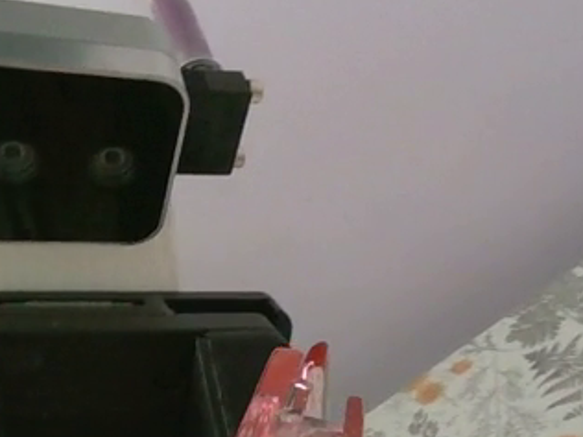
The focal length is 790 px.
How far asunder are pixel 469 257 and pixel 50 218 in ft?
2.23

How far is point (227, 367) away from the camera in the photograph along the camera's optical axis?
166 millimetres

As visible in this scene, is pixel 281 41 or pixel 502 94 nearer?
pixel 281 41

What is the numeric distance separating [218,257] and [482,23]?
0.33 metres

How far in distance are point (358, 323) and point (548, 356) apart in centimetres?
20.0

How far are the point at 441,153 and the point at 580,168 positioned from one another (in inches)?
6.04

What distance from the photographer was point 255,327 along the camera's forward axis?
18.2 cm

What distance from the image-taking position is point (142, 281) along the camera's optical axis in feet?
0.60

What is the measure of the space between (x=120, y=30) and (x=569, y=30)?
696 mm

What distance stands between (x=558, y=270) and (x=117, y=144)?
2.434 ft

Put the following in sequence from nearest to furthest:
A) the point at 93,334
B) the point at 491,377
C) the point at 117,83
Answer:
1. the point at 117,83
2. the point at 93,334
3. the point at 491,377

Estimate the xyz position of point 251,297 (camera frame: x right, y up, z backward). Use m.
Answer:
(-0.010, -0.020, -0.204)

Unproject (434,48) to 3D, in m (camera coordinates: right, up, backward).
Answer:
(0.135, 0.158, -0.744)

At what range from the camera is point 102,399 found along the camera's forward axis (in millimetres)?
172

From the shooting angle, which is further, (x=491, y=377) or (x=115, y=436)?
(x=491, y=377)

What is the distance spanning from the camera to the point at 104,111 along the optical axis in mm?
149

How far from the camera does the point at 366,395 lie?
0.81 meters

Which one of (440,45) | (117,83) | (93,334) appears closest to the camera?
(117,83)

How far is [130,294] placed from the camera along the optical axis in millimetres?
182

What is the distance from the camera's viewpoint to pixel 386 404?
2.461 ft

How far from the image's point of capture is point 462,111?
2.502 ft

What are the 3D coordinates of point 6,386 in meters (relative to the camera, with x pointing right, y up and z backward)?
(-0.058, -0.034, -0.164)

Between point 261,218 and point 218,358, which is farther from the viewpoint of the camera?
point 261,218
